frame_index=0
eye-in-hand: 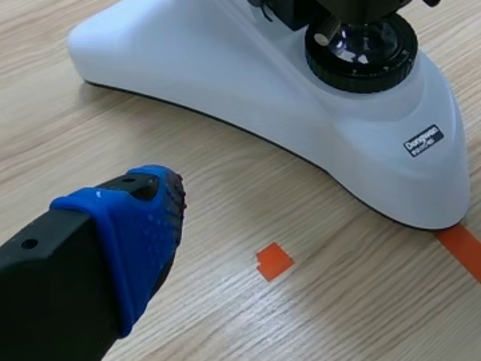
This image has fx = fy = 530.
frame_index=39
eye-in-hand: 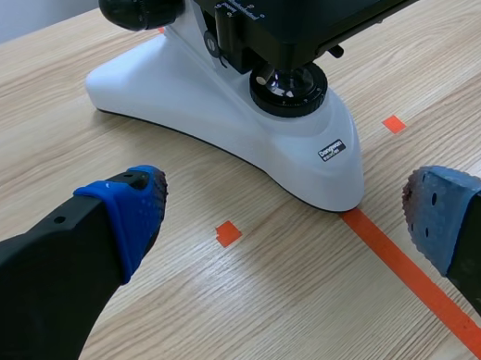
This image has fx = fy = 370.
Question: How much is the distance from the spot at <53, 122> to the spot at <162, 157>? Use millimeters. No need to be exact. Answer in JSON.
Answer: {"value_mm": 132}

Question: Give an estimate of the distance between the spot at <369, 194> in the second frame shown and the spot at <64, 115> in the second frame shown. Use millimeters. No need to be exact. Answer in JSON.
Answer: {"value_mm": 330}

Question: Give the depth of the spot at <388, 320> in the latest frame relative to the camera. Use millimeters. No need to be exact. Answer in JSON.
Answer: {"value_mm": 275}

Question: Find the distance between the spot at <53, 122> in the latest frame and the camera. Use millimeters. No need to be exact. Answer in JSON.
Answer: {"value_mm": 399}

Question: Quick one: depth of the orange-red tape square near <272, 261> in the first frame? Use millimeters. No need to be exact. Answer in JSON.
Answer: {"value_mm": 319}

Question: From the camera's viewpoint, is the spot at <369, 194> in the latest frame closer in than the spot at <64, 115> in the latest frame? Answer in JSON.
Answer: {"value": true}

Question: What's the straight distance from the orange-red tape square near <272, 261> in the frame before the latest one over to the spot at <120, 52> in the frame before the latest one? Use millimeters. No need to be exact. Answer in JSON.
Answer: {"value_mm": 173}

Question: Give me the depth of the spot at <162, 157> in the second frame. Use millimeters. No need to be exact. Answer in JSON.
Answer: {"value_mm": 369}

